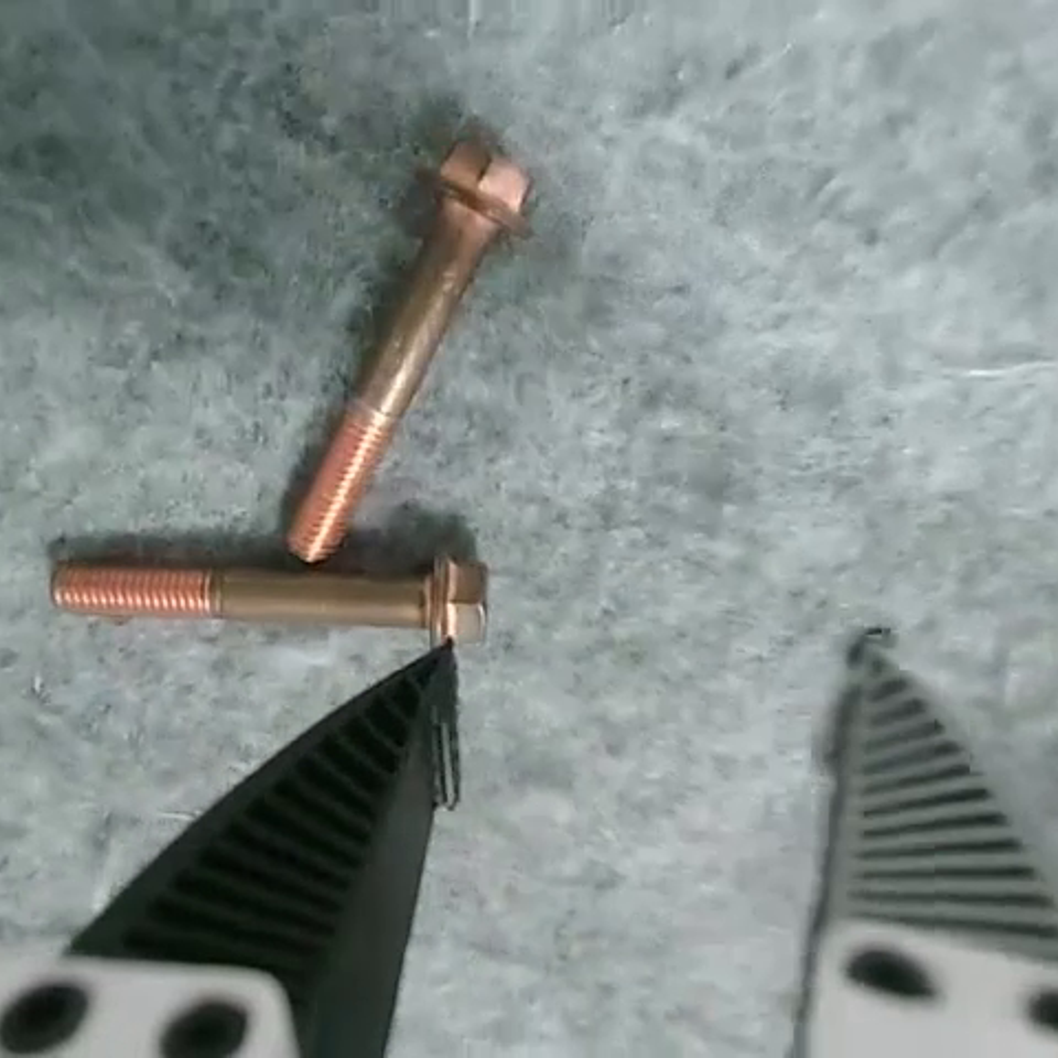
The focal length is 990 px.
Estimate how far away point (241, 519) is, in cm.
17.6
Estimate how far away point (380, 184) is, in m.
0.169
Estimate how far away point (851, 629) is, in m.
0.188
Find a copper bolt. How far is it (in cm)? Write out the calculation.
Position in the image: (483, 186)
Edges: (332, 553), (498, 156)
Size in pixels = √((498 − 332)² + (553 − 156)²) = 430 px
Real size ≈ 7.1 cm
Distance = focal length × real size ÷ size in pixels = 990 × 7.1 ÷ 430 = 16.3 cm
